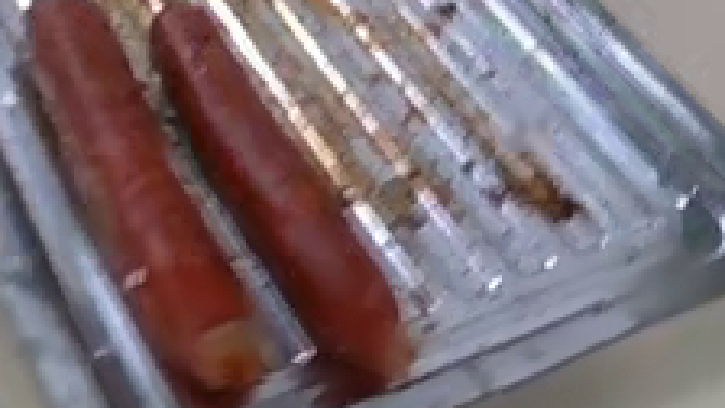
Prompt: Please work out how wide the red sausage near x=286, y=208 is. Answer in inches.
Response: ~0.7 in

